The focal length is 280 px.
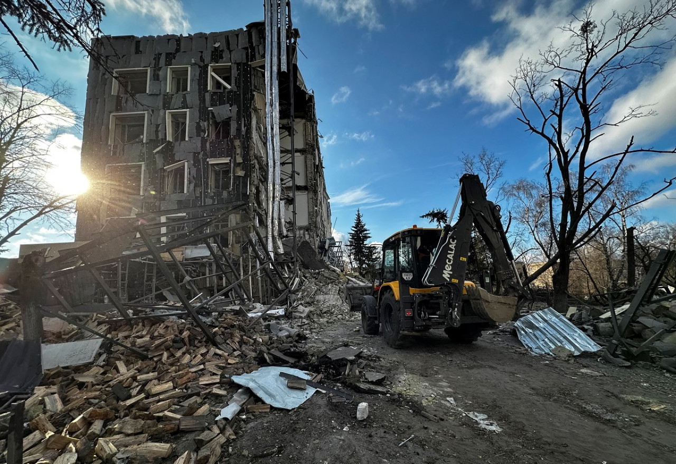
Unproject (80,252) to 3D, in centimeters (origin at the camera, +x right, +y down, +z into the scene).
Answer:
(-427, 33, 471)

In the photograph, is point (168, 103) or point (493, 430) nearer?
point (493, 430)

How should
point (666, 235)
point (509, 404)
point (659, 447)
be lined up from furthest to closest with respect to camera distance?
point (666, 235) > point (509, 404) > point (659, 447)

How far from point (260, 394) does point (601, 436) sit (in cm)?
425

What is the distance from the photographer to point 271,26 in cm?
1909

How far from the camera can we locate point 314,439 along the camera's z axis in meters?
3.16

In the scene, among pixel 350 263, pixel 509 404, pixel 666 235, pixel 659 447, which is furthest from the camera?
pixel 350 263

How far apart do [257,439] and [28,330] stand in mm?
4397

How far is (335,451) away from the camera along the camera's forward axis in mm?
2949

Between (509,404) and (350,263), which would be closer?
(509,404)

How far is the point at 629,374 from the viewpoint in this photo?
18.0 ft

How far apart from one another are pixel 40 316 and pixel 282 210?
1495 cm

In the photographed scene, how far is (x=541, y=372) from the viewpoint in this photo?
18.6ft

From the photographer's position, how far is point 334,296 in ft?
53.9

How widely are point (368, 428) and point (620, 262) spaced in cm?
2509

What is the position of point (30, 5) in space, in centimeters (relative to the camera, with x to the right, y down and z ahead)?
(-333, -245, 308)

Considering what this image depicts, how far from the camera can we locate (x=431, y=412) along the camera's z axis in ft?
12.9

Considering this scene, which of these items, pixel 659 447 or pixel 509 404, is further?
pixel 509 404

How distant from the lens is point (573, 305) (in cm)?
1348

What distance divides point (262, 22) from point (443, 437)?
25.0 metres

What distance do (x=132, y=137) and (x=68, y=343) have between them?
21.0 m

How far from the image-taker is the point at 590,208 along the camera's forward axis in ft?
39.7

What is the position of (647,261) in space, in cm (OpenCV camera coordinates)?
(1624, 155, 1491)
